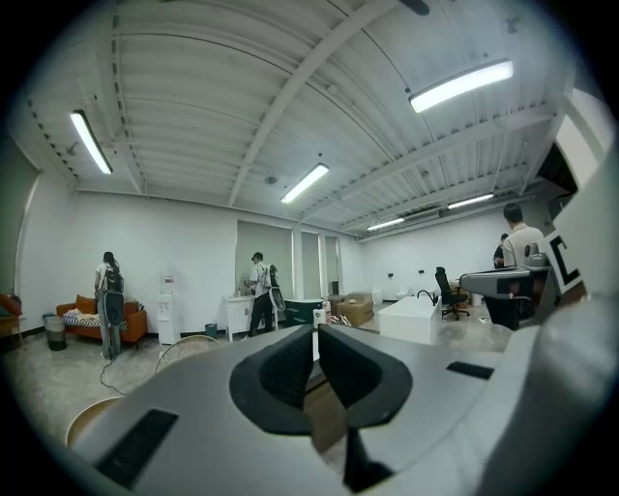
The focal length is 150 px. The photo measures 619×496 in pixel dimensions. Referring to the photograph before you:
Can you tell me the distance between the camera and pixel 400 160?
5.967 feet

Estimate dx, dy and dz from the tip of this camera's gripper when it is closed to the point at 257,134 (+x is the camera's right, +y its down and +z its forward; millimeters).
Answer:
(-593, -1324, 1200)

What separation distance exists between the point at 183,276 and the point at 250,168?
2.257 meters

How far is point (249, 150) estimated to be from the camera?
1.534m

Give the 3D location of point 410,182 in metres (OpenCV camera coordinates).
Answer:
(1.972, -1.323, 2.412)

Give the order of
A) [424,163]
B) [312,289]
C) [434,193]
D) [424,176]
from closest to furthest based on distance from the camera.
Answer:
[424,163]
[424,176]
[434,193]
[312,289]

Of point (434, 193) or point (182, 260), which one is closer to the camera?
point (182, 260)

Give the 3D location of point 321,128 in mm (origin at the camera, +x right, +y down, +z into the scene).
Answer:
(126, -1425, 1425)

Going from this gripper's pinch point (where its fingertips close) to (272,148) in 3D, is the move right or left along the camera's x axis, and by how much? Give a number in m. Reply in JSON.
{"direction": "left", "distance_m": 0.522}

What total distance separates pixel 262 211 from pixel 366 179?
7.462 feet

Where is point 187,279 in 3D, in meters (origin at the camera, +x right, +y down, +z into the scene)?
(-2.288, 0.557, 2.196)

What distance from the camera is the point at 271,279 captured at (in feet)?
8.253

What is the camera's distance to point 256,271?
2557 millimetres

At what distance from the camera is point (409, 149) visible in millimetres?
1633

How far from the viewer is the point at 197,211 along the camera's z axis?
8.181 feet

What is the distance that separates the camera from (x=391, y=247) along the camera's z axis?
15.554ft

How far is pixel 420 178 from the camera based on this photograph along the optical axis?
7.424 feet

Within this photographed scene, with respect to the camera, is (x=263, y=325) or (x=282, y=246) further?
(x=282, y=246)

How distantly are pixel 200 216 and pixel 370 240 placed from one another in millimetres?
5300

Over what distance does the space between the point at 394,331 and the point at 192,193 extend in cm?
412.5

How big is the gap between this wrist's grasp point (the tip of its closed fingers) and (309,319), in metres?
3.299

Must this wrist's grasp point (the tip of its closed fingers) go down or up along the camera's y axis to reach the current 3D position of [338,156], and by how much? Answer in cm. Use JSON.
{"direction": "up", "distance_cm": 140.7}

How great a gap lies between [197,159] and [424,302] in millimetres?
4172

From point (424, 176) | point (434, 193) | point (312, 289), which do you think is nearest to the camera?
point (424, 176)

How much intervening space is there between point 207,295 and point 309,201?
2900 millimetres

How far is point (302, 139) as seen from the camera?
62.49 inches

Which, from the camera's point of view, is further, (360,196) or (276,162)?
(360,196)
